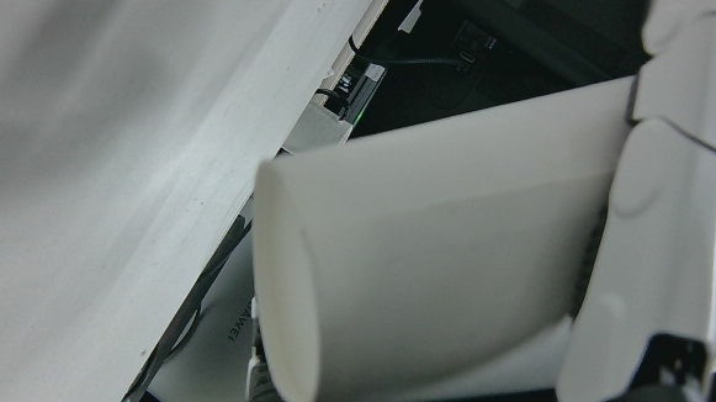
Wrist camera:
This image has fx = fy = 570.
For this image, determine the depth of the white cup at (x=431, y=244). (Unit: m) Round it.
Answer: 0.10 metres
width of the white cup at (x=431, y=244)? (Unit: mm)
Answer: 50 millimetres
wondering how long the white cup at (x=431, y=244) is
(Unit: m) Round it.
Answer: 0.07 metres
